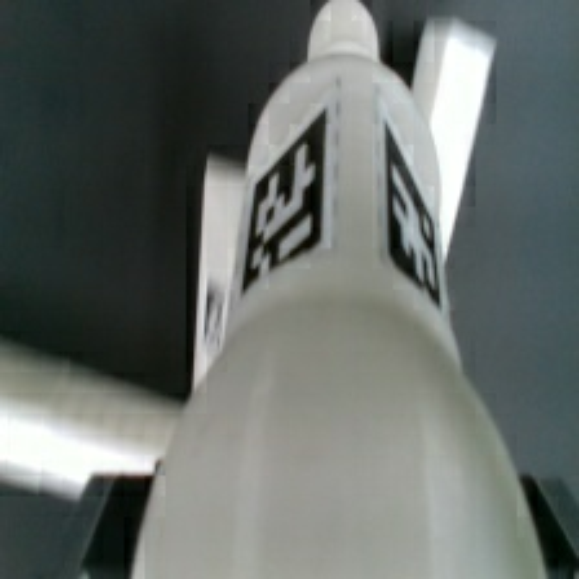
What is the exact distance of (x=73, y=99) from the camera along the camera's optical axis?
194 millimetres

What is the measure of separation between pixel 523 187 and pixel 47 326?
0.258 metres

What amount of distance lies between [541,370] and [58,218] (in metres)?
0.276

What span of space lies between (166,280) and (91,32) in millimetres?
75

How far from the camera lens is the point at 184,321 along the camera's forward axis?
0.735 ft

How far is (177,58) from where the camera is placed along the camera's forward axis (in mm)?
193

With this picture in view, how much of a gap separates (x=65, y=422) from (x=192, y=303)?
0.068 metres

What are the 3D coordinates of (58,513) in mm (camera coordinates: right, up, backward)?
(-143, -78, -248)

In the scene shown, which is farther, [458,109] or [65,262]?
[65,262]

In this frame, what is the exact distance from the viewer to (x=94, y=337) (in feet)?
0.730

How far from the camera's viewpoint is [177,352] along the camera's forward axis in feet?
0.748

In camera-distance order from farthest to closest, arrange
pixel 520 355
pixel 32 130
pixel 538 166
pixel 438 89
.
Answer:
pixel 520 355
pixel 538 166
pixel 32 130
pixel 438 89

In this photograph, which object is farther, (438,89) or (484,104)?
(484,104)

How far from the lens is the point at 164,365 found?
0.752ft

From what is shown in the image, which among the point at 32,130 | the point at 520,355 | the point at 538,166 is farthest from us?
the point at 520,355

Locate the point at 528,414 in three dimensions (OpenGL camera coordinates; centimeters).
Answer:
(14.6, -4.5, -25.4)

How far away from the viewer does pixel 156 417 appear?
0.661ft

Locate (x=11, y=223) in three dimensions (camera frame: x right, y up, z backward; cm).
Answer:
(-14.2, 1.7, -20.6)

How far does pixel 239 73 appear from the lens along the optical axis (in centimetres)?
19.6

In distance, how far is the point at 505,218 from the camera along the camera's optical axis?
223mm

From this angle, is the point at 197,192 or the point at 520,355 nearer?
the point at 197,192

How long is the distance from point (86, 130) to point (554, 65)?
0.232 meters

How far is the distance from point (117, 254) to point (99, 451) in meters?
0.056
